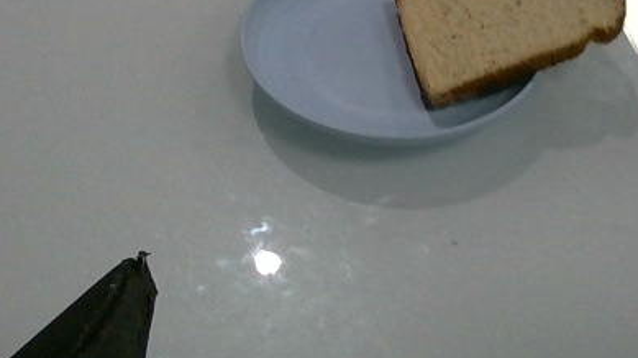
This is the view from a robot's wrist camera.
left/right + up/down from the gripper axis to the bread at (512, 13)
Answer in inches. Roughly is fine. Go 4 in to the right and 3 in down.
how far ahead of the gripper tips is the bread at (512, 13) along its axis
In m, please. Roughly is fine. It's 0.30 m.
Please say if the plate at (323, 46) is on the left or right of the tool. Left, that's it.
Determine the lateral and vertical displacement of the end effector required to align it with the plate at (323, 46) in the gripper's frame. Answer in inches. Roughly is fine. Aligning the claw with the plate at (323, 46) in gripper coordinates takes 1 in to the left and 5 in down.
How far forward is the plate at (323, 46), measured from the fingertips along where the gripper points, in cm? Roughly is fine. 33 cm.
